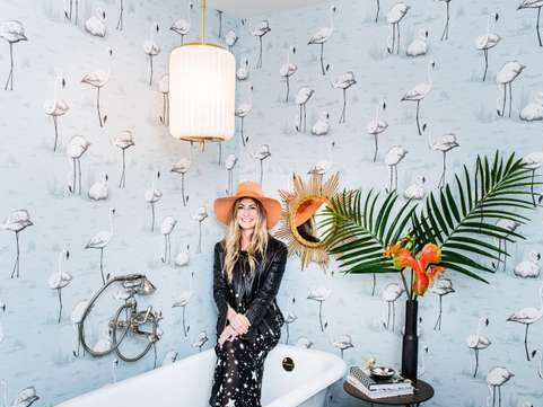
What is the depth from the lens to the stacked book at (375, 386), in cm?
236.5
